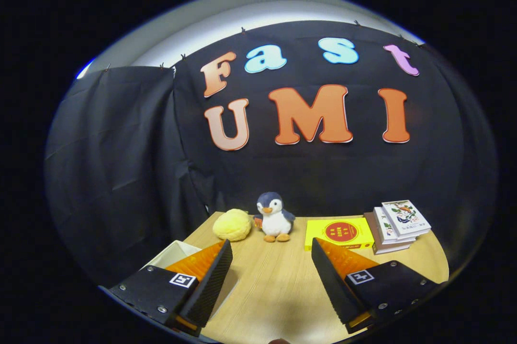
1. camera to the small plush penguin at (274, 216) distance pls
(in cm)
60.2
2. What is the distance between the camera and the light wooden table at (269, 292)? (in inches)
13.7
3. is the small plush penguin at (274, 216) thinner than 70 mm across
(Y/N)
N
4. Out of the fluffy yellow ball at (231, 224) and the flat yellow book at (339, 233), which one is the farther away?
fluffy yellow ball
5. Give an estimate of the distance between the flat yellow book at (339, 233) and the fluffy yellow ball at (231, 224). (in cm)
42.5
